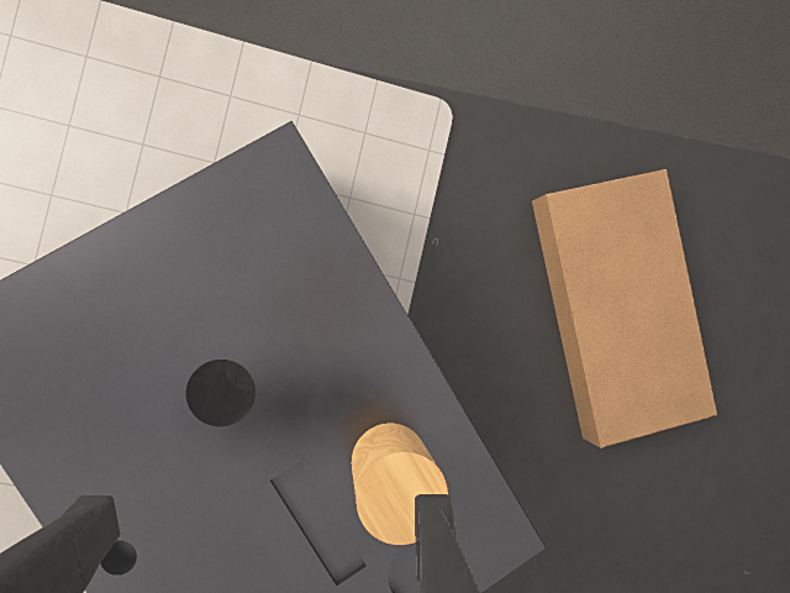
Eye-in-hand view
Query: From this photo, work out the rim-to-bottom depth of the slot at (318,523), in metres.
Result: 0.003 m
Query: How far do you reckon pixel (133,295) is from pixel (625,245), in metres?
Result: 0.257 m
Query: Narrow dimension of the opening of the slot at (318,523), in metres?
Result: 0.015 m
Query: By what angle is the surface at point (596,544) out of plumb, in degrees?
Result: 90 deg
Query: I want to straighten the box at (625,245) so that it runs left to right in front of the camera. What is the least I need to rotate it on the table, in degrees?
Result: 77 deg
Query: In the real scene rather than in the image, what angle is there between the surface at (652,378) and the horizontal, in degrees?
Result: 0 deg
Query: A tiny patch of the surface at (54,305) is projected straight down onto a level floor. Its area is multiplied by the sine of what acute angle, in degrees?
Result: 90 deg
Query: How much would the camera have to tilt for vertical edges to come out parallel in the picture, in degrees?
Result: 83 deg
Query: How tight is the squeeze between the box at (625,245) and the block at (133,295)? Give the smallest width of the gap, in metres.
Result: 0.064 m
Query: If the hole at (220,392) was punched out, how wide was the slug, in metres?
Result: 0.028 m
